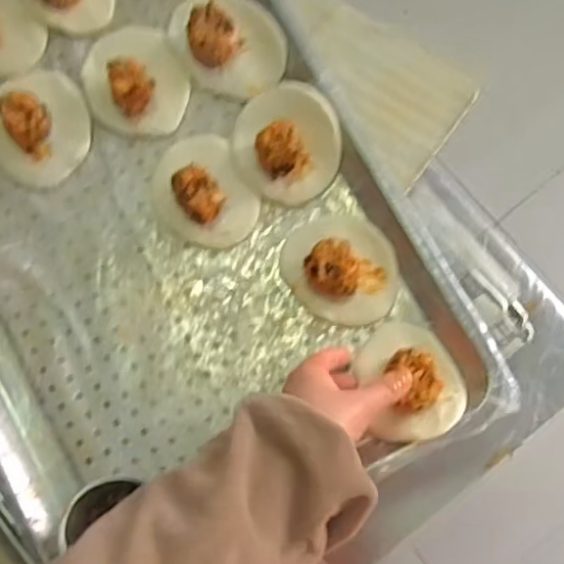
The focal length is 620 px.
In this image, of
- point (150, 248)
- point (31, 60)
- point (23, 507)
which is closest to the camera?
point (23, 507)

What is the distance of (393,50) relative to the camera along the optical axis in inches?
22.33

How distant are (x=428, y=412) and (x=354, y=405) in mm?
99

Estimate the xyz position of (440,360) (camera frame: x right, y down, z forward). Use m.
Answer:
(0.124, 0.066, 0.485)

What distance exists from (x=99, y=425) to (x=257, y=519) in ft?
0.725

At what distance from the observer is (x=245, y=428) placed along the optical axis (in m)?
0.342

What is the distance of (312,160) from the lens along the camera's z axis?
0.535m

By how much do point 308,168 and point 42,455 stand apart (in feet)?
1.045

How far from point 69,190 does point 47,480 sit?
0.244 meters

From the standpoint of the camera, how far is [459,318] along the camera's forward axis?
1.603 feet

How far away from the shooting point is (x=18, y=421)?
48.6cm

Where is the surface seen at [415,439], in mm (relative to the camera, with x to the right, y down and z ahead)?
(101, 122, 457)

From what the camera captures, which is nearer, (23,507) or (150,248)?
(23,507)

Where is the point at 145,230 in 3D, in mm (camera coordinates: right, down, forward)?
(-114, -37, 530)

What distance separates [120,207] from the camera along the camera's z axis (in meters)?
0.539

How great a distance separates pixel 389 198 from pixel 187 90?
197mm

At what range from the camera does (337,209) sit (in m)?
0.532

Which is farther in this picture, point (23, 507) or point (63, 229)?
point (63, 229)

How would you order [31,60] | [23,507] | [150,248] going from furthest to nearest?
1. [31,60]
2. [150,248]
3. [23,507]

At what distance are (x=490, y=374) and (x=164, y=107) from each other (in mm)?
348

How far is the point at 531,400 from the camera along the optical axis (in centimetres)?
56.8

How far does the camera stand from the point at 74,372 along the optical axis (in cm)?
50.1
